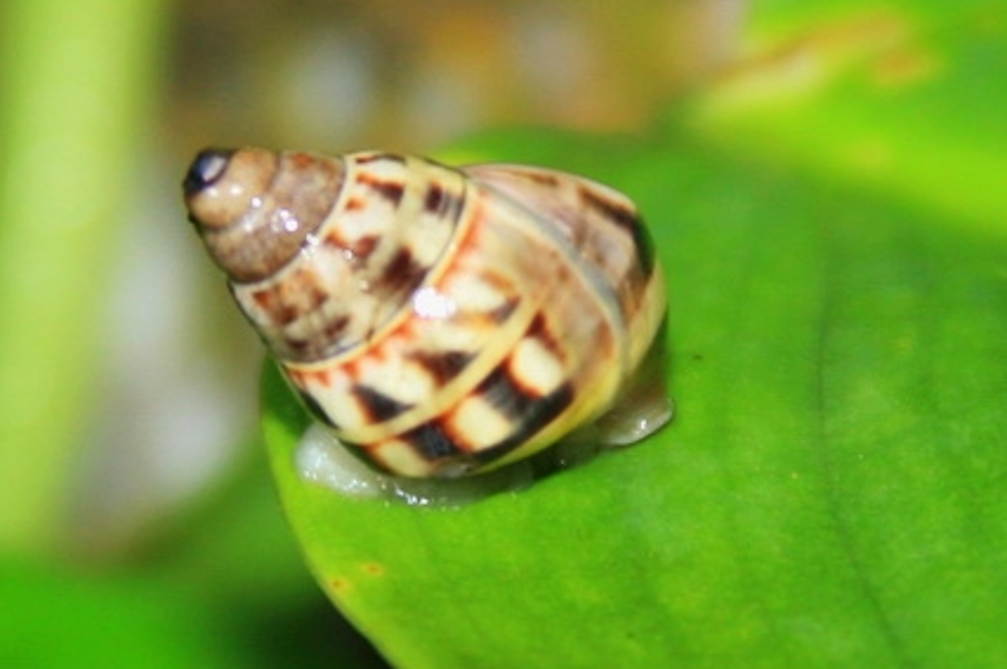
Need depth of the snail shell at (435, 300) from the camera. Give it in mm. 107 mm.
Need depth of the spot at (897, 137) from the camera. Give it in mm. 123 mm.
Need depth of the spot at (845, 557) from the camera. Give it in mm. 94 mm.
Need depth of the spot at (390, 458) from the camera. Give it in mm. 103 mm.
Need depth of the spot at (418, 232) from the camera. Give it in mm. 106 mm.
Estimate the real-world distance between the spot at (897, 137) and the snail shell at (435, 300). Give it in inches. Approximately 1.1 in.
